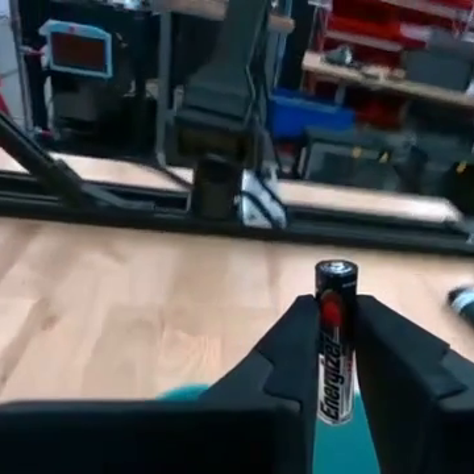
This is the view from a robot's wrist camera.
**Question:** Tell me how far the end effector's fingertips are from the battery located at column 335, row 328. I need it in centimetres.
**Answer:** 0.7

